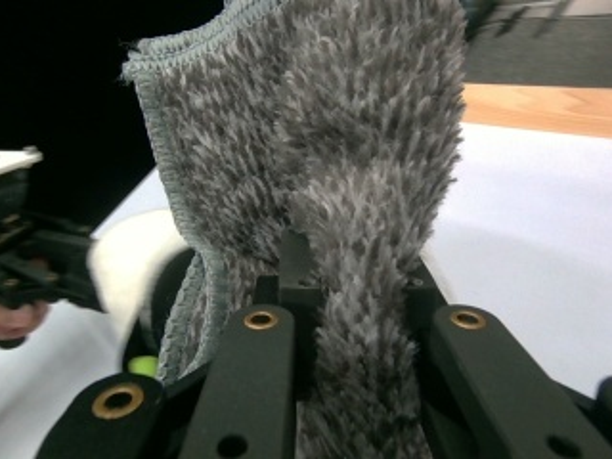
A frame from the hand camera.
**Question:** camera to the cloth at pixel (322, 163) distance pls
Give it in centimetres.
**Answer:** 9.4

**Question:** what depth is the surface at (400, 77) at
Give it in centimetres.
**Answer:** 8.5

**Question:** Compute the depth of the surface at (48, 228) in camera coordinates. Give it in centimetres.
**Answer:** 31.2

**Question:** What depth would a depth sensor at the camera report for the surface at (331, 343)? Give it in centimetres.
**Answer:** 8.0

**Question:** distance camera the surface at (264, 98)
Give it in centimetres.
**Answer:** 11.6

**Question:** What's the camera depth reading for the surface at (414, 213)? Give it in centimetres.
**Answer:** 8.4

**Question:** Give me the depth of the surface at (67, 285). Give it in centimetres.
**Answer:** 28.2

